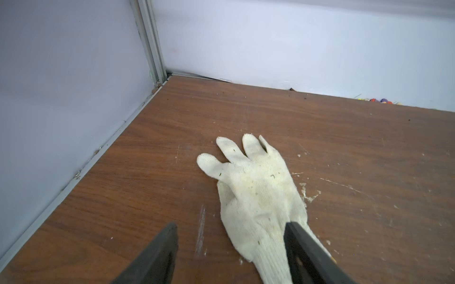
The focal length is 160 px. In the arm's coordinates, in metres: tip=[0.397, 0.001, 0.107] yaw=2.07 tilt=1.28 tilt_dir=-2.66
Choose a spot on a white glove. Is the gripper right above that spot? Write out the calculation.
White glove: at (256, 192)
Going straight down, the gripper lands at: (225, 267)
Gap right in the picture ≈ 0.041 m
Gap up in the picture ≈ 0.075 m
Picture right, in the arm's axes = (cos(yaw), sin(yaw)) = (cos(2.07), sin(2.07)) = (-0.479, 0.878)
Picture up, in the arm's axes = (-sin(yaw), cos(yaw)) = (-0.878, -0.479)
Move = gap right · picture right + gap up · picture up = 0.041 · (-0.479, 0.878) + 0.075 · (-0.878, -0.479) = (-0.085, 0.000) m
New position = tip + move = (0.397, 0.001) + (-0.085, 0.000) = (0.312, 0.001) m
Length of the move = √((-0.085)² + 0.000²) = 0.085 m
Lined up (within 0.02 m)? 0.085 ≥ 0.02, so no
